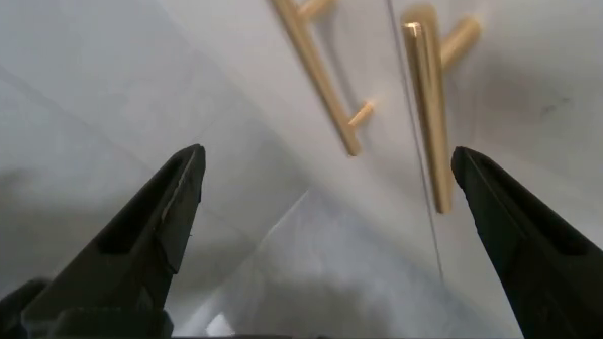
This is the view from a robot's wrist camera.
closer one (the spot at (48, 85), the spot at (220, 312)) = The spot at (48, 85).
distance camera to the spot at (151, 146) = 24.2 inches.
nearest pick (the spot at (57, 179), the spot at (45, 82)) = The spot at (45, 82).
direct distance the spot at (45, 82)–the spot at (220, 312) = 28.2 inches.
the spot at (68, 120) depth value = 20.5 inches.
